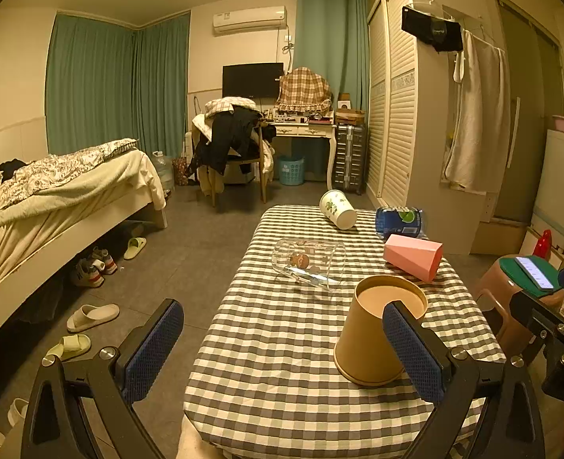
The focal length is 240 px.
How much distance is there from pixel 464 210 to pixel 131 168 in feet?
6.72

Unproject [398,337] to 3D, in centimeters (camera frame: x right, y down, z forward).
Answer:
(5.2, 4.8, 9.1)

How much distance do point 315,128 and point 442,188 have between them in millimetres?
1428

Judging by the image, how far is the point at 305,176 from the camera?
9.211 ft

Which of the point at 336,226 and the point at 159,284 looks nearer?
the point at 336,226

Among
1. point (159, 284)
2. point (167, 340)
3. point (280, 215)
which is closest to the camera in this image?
point (167, 340)

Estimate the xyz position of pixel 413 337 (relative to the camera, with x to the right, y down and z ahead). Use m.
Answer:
(0.052, 0.042, 0.079)

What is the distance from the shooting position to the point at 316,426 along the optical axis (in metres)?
0.16

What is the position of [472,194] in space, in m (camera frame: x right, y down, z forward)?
(1.194, -0.225, 1.176)

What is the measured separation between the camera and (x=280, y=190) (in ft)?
8.21

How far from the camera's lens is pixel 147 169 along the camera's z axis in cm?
139.0

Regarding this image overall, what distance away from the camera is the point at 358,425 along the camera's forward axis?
15.8cm

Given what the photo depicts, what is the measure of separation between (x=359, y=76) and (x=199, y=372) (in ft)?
9.64

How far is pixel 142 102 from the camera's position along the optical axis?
280.2 cm

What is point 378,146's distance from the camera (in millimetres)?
2087

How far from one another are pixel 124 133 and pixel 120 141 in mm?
2194

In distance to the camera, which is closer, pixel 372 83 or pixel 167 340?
pixel 167 340

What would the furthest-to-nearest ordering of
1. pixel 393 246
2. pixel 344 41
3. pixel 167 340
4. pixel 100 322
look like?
pixel 344 41
pixel 100 322
pixel 393 246
pixel 167 340

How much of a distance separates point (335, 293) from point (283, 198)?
2.02 m

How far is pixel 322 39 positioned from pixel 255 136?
1.60 meters

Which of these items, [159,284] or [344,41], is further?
[344,41]

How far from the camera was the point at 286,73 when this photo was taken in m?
2.40

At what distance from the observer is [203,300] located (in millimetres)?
1049
